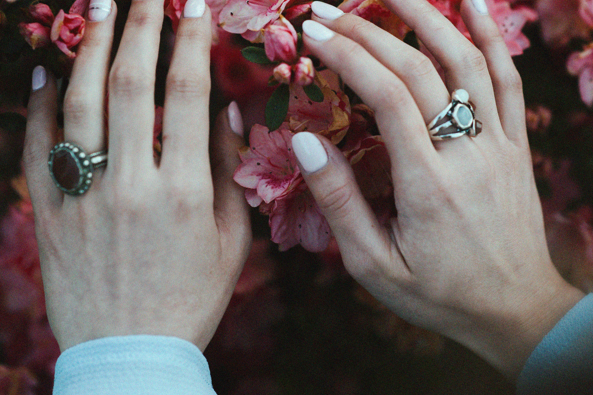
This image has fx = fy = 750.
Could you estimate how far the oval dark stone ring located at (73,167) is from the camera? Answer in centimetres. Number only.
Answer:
35
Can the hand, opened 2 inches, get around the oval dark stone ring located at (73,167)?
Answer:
yes
